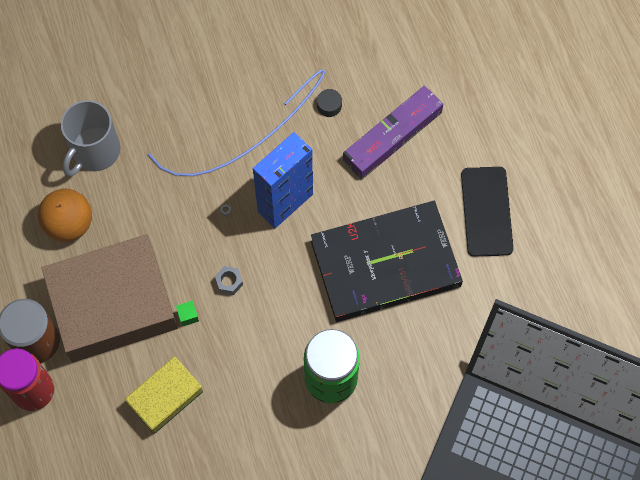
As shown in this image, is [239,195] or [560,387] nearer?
[560,387]

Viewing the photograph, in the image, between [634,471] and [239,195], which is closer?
[634,471]

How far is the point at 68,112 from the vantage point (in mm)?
2133

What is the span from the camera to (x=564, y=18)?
7.540 ft

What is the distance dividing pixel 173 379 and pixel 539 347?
551mm

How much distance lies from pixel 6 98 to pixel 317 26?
535mm

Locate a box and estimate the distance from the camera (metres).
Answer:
[108, 298], 2.063 metres

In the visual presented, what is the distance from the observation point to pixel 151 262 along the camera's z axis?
2.083 meters

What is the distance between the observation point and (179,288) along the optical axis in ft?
7.003

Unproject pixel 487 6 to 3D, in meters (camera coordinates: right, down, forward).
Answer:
(0.286, -0.399, 2.306)

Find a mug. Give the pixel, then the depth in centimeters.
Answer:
[86,131], 222.2 centimeters

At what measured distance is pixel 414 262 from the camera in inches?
83.37

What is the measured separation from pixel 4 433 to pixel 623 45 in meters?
1.193

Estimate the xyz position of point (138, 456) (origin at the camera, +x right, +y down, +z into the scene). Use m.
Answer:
(-0.275, 0.328, 2.044)

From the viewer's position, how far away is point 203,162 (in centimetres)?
220.8

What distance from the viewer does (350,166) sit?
219.4cm

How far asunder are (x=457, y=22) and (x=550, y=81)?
18.8 centimetres

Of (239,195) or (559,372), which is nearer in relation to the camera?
(559,372)

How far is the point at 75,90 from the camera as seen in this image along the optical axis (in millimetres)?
2252
